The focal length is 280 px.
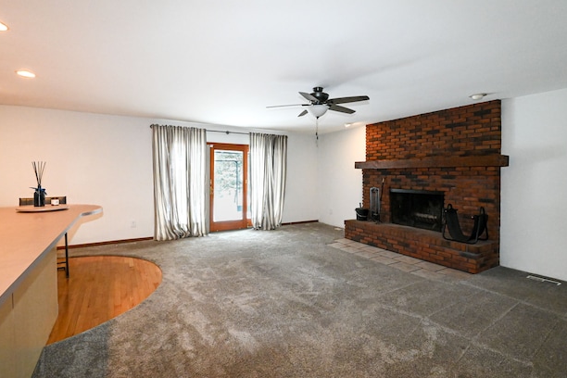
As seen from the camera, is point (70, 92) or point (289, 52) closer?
point (289, 52)

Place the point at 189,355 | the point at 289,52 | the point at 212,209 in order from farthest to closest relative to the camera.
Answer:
the point at 212,209 > the point at 289,52 > the point at 189,355

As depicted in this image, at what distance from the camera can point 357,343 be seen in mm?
2199

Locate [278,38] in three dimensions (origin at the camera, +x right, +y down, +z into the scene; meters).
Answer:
(-0.04, -1.22, 2.30)

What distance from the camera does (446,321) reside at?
2.52m

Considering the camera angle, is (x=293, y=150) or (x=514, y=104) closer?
(x=514, y=104)

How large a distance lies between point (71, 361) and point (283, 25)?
9.32ft

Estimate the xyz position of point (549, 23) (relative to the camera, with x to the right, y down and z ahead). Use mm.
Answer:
(1935, -1202, 2081)

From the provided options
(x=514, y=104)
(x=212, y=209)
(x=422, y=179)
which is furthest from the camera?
(x=212, y=209)

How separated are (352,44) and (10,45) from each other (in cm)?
293

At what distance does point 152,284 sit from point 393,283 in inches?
115

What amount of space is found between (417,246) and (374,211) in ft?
4.66

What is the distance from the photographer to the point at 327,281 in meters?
3.47

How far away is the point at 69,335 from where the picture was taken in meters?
2.32

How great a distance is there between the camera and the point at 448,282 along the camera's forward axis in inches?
137

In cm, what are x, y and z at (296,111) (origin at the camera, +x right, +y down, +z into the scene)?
(22, -130, 477)

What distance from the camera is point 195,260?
424cm

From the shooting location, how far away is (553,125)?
3.64 meters

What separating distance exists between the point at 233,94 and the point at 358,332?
316cm

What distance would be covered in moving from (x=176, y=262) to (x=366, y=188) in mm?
4027

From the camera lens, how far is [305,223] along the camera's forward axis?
7.43 m

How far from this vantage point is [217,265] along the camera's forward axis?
13.3ft

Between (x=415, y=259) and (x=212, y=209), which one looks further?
(x=212, y=209)
